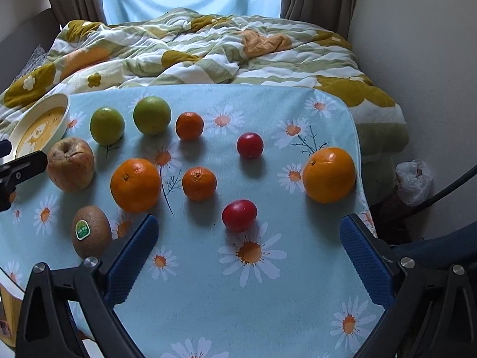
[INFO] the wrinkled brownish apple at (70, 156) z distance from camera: 0.19 meters.
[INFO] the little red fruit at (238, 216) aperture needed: 0.03 meters.
